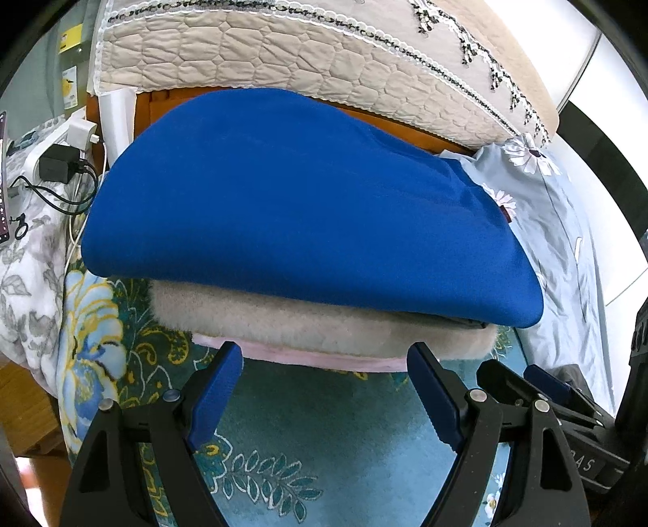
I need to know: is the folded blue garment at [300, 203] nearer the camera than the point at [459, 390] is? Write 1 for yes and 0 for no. 0
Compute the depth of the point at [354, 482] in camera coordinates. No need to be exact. That's 20 cm.
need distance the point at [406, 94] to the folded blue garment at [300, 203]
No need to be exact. roughly 49 cm
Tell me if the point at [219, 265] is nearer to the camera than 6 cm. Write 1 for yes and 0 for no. 0
